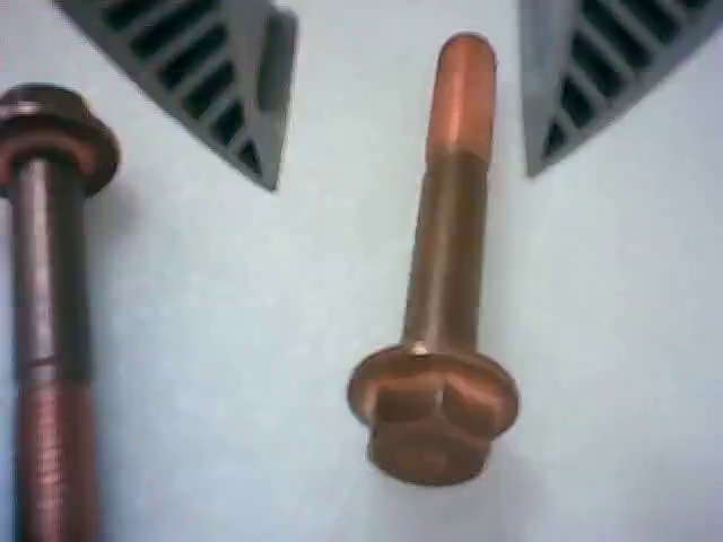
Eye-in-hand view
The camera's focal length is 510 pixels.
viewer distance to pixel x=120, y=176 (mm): 166
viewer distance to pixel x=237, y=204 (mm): 171
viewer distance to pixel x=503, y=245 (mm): 175
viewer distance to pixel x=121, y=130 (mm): 158
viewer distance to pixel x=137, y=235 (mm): 178
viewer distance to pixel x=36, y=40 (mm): 146
